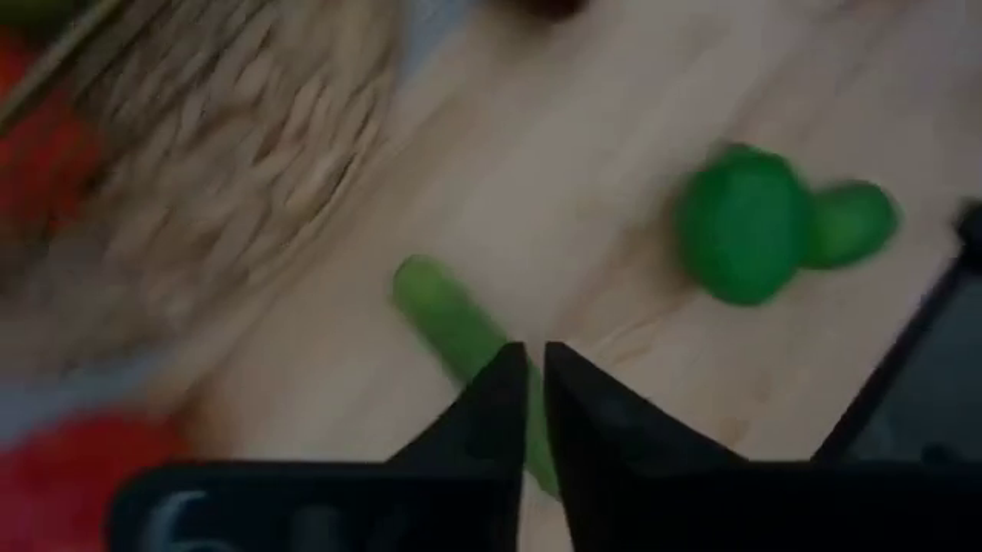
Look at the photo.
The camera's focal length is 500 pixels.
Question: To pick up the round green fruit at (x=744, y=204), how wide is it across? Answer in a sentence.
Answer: I'd put it at 75 mm.

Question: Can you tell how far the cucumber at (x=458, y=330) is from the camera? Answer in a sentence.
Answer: The depth is 262 mm.

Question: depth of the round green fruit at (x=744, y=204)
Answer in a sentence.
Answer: The depth is 256 mm.

